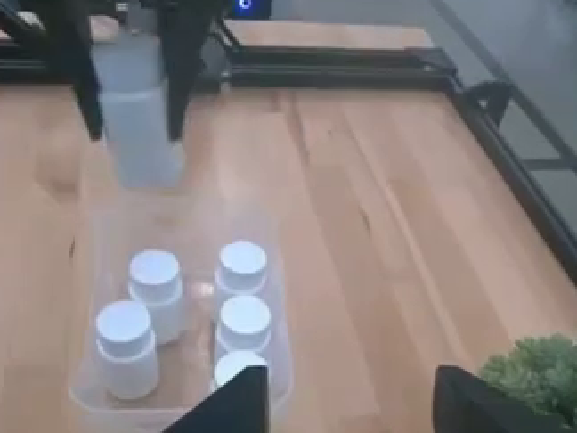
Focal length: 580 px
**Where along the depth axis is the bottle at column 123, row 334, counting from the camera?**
Depth: 38.1 cm.

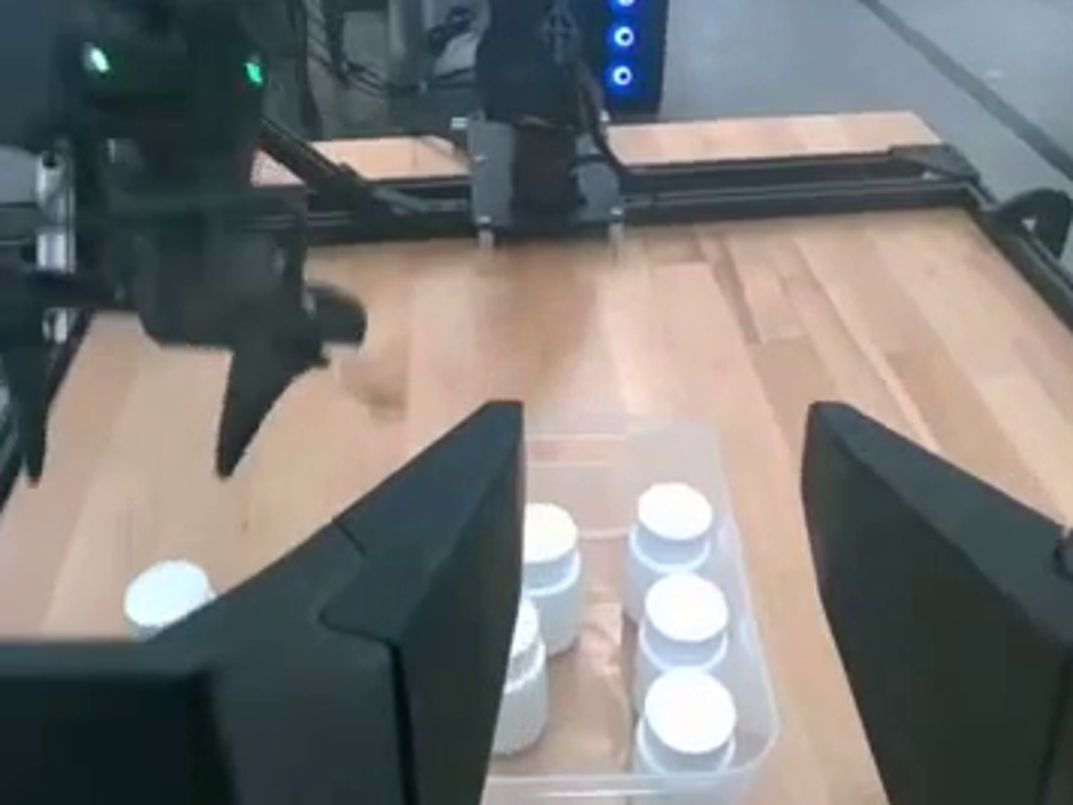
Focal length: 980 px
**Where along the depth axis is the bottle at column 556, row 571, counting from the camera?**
Depth: 45.2 cm.

